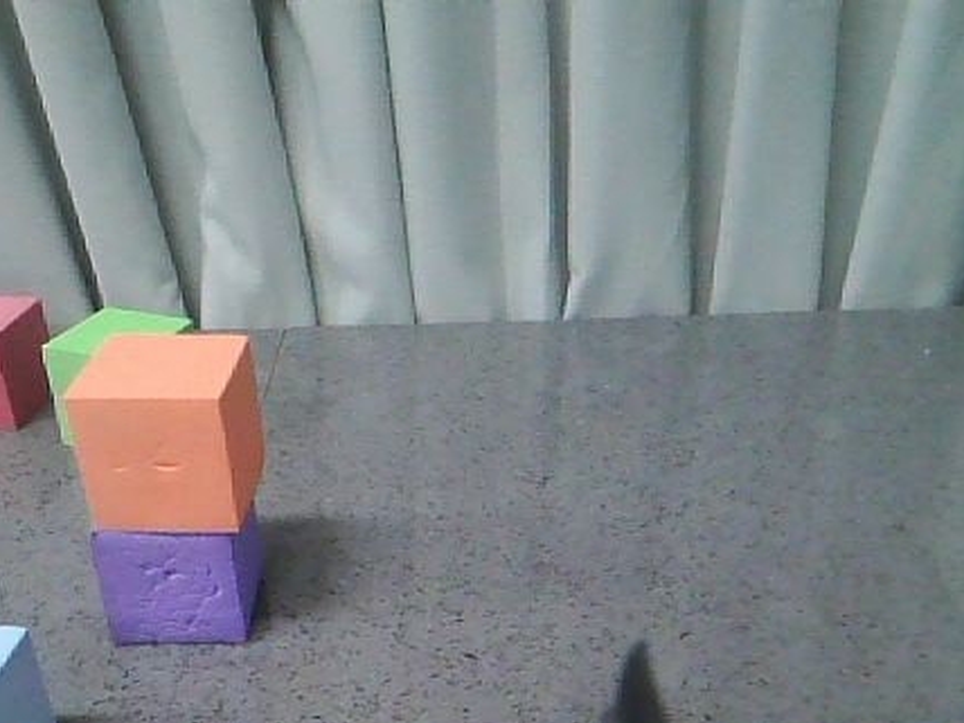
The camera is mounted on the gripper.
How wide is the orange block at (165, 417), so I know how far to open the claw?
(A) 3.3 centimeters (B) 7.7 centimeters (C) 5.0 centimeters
(B) 7.7 centimeters
